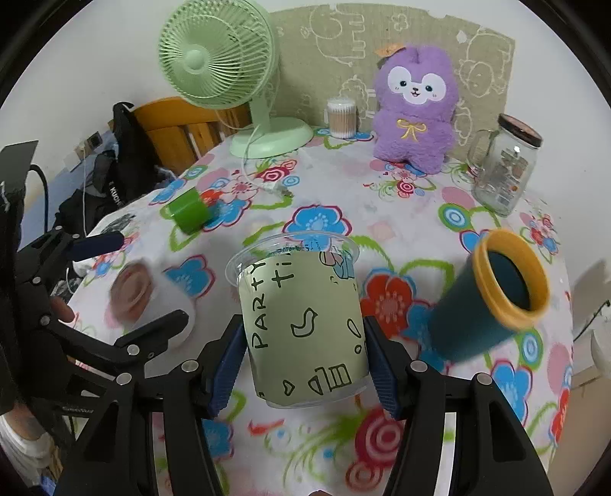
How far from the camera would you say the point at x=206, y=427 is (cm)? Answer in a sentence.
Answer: The distance between the lens and the point at x=206, y=427 is 15.3 centimetres.
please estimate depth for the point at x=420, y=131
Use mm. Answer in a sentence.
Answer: The distance between the lens and the point at x=420, y=131 is 276 millimetres.
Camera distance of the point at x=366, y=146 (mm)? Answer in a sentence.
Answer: The range from the camera to the point at x=366, y=146 is 388 millimetres.
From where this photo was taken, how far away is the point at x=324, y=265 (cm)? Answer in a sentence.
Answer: The camera is separated from the point at x=324, y=265 by 10.1 centimetres.
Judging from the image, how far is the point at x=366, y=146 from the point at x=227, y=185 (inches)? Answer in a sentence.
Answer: The segment joining the point at x=366, y=146 and the point at x=227, y=185 has a length of 10.1 inches.
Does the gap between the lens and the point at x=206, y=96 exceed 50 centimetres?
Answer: no
